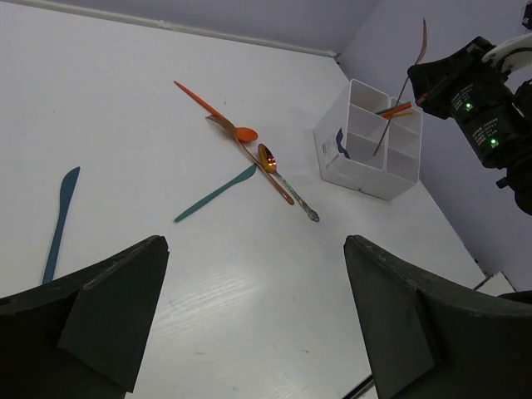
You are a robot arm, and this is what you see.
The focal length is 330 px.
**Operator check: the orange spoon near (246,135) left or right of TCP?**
left

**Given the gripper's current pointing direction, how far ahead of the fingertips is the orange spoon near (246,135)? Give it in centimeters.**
36.8 cm

